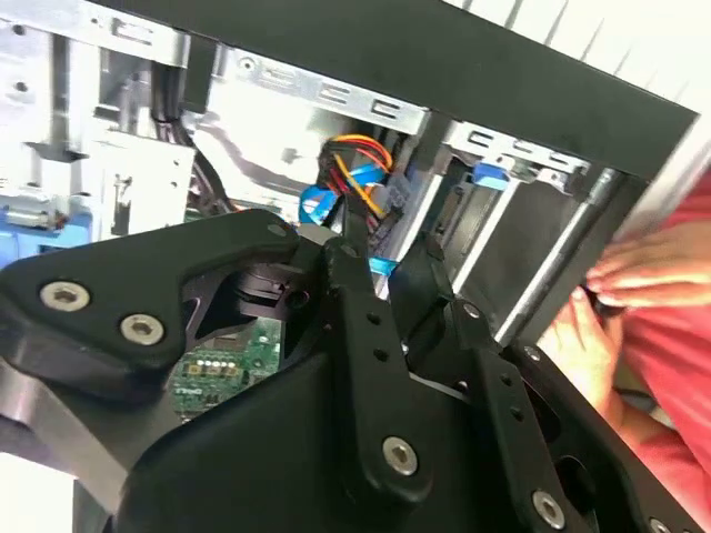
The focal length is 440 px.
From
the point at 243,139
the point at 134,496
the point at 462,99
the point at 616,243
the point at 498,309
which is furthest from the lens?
the point at 616,243

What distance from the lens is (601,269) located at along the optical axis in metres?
0.473

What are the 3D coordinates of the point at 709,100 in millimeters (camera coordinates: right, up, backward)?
(342, 158, -419)

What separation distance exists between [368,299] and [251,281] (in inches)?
1.21

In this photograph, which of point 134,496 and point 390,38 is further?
point 390,38

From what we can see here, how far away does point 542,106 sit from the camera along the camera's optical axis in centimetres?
18.7

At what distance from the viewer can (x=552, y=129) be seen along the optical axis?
0.194m

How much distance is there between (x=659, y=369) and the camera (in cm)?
69.1

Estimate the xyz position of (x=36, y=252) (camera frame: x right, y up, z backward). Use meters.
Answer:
(-0.127, 0.005, -0.175)

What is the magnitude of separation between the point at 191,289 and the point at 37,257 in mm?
27

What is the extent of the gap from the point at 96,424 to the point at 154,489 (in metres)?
0.016

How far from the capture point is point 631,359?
742mm

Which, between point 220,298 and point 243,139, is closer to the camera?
point 220,298

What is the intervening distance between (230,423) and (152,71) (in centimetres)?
16.0

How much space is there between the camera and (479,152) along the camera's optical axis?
0.198 meters

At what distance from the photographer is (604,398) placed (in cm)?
59.1

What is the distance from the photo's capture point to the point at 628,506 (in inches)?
3.14

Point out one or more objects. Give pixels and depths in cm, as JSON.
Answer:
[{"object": "red sleeve", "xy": [667, 368], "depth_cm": 67.8}]
